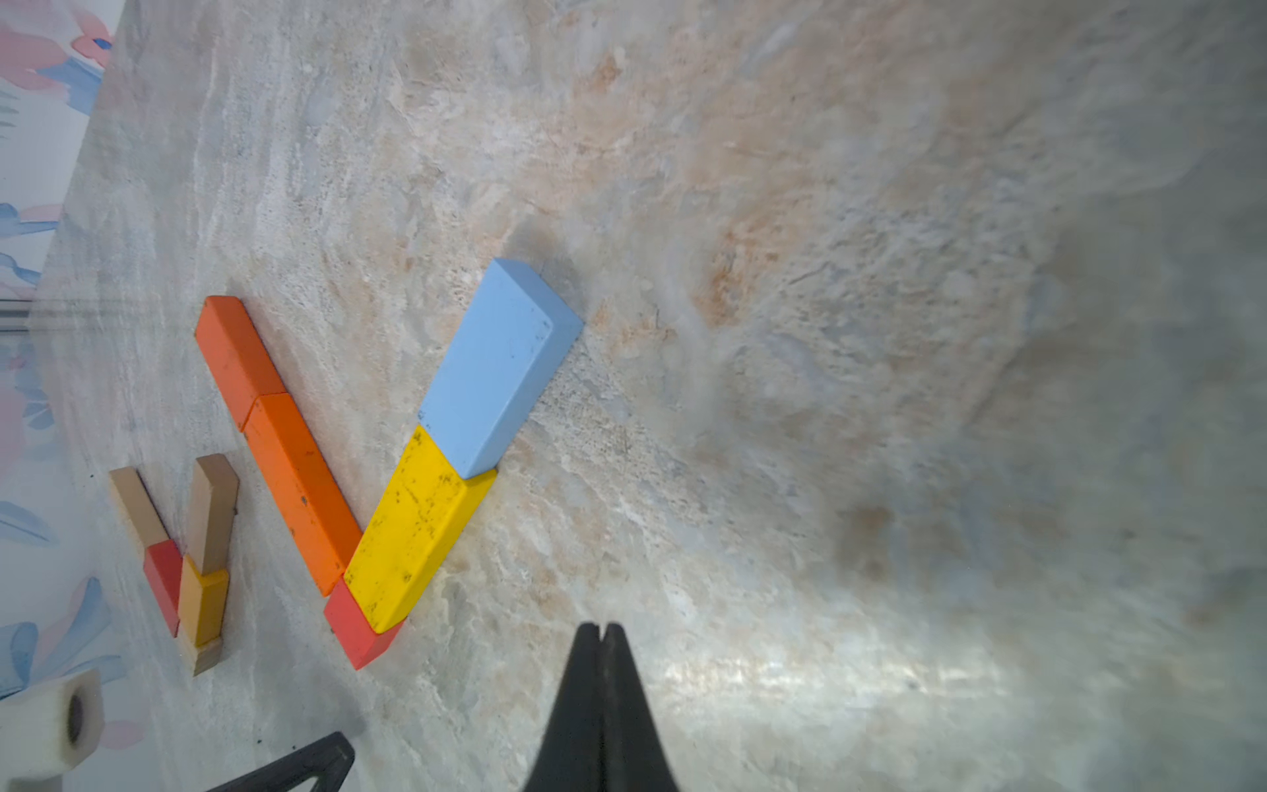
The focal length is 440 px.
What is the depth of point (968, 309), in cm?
8.7
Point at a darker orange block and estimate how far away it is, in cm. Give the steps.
Location: (237, 356)
Edges: (209, 371), (263, 344)
Apparent size = sqrt((263 - 209)^2 + (371 - 344)^2) = 60 px
Physical size ≈ 3.1 cm
Depth = focal length * physical size / apparent size = 440 * 3.1 / 60 = 22.7 cm
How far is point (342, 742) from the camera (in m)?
0.22
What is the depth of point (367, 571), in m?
0.18
